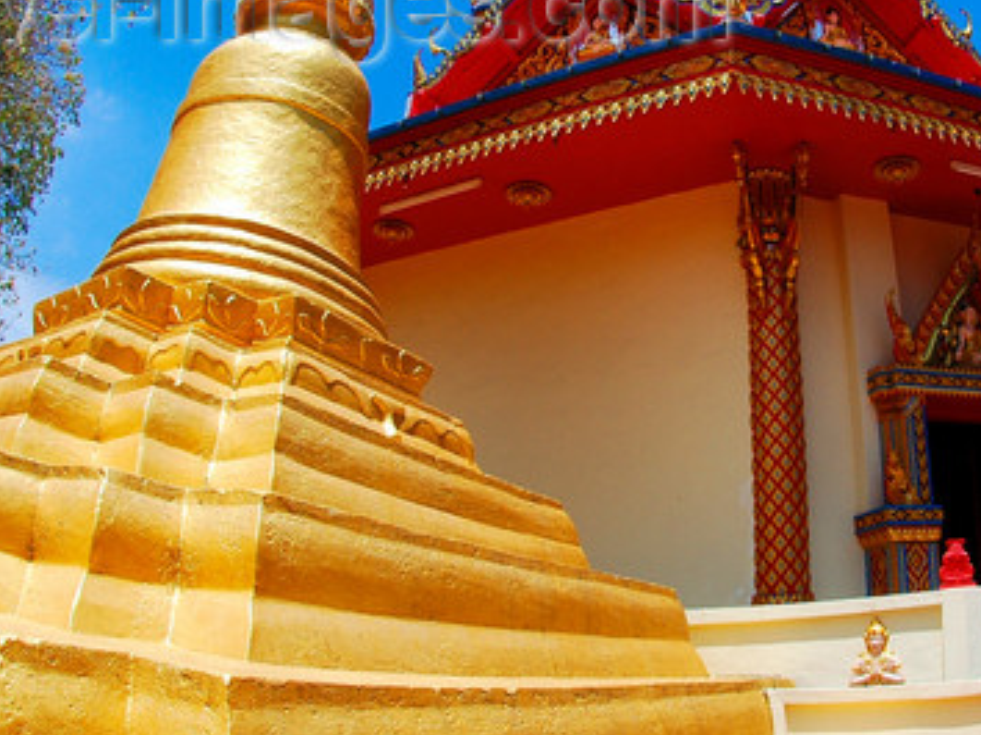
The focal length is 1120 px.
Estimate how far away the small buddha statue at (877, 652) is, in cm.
492.6
